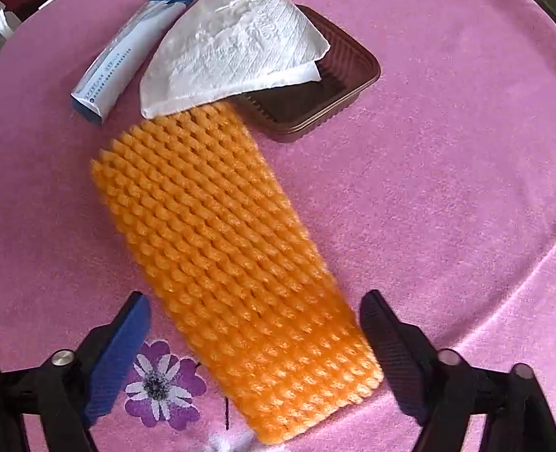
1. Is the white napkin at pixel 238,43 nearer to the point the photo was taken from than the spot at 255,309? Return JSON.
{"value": false}
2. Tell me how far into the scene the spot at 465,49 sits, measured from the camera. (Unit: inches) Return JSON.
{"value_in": 6.3}
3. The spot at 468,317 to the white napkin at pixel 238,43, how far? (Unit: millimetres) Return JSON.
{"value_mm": 175}
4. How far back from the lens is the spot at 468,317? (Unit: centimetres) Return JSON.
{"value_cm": 12.2}
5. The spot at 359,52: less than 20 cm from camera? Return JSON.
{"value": true}
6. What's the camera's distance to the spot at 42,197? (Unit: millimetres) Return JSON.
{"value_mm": 143}
